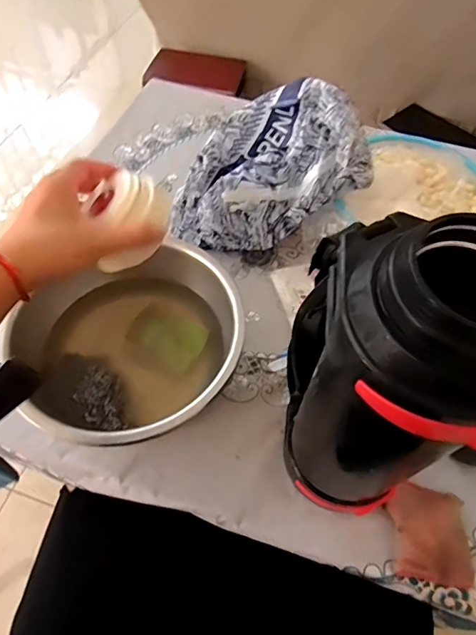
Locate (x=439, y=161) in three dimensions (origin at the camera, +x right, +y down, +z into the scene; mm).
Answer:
(342, -265, 727)

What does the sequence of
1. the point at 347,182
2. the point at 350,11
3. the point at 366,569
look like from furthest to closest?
the point at 350,11 > the point at 347,182 > the point at 366,569

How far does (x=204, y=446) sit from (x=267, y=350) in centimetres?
16.6

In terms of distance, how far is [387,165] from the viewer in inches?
29.22

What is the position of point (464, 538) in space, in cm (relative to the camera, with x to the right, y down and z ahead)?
(26.6, 25.9, 50.8)

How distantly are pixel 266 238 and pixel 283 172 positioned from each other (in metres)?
0.10

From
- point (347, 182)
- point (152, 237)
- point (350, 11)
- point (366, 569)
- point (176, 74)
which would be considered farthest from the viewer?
point (176, 74)

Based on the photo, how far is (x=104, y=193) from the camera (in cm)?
39.4

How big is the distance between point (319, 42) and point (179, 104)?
79.5 centimetres

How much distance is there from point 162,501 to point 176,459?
5.1 centimetres

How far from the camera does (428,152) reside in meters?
0.73

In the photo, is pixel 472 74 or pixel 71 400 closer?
pixel 71 400

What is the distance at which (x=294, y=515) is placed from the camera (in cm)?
52.9

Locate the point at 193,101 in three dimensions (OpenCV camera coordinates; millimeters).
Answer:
(-97, -474, 946)

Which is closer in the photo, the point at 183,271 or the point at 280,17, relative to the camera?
the point at 183,271

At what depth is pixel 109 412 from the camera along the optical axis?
1.792ft

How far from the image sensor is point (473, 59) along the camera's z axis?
138.1 cm

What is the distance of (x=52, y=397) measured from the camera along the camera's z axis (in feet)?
1.92

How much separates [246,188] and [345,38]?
1135 mm

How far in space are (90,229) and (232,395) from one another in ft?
1.12

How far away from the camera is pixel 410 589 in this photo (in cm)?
49.8

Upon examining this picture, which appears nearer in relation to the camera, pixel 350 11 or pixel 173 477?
pixel 173 477

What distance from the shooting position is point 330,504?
0.50m
